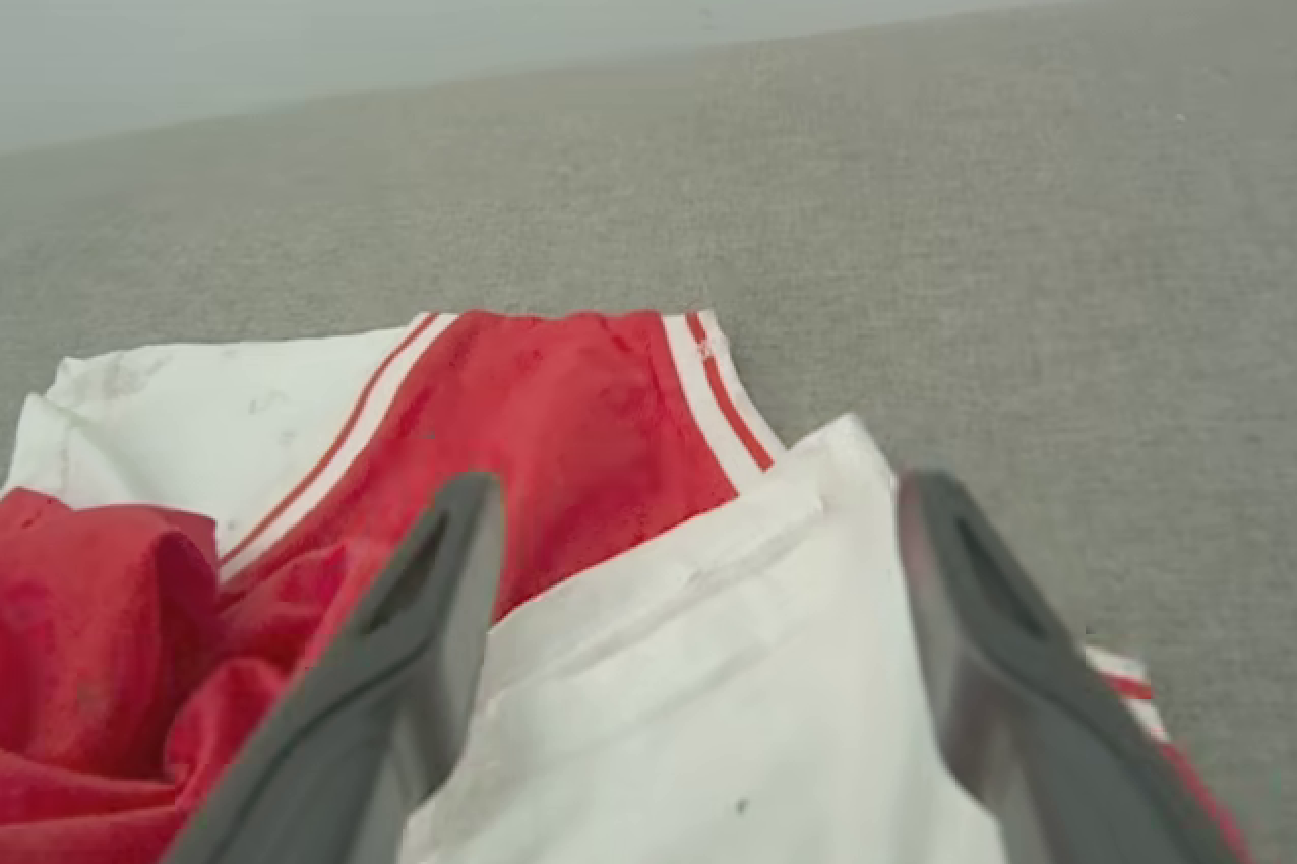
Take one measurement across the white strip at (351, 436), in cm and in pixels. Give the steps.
Actual span ≈ 9.0 cm
Endpoints: (256, 558), (448, 314)
Apparent span = √((448 - 256)² + (558 - 314)²) = 310 px
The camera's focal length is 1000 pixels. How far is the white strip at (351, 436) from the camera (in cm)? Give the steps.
Distance = focal length × actual span / apparent span = 1000 × 9.0 / 310 = 29.0 cm
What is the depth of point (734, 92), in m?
0.394
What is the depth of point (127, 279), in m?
0.378
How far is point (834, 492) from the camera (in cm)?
22.9
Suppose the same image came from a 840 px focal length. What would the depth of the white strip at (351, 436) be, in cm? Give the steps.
Distance = focal length × actual span / apparent span = 840 × 9.0 / 310 = 24.4 cm
